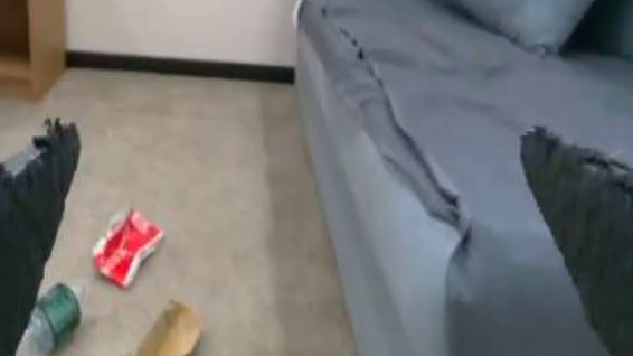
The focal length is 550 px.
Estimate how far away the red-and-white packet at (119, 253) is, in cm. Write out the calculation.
True size ≈ 14.3 cm
Edges: (103, 276), (146, 218)
Size in pixels = √((146 - 103)² + (276 - 218)²) = 72 px
Depth = focal length · true size / size in pixels = 550 · 14.3 / 72 = 109.2 cm
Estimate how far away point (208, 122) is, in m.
1.617
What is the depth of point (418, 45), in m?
1.065
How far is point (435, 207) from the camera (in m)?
0.548
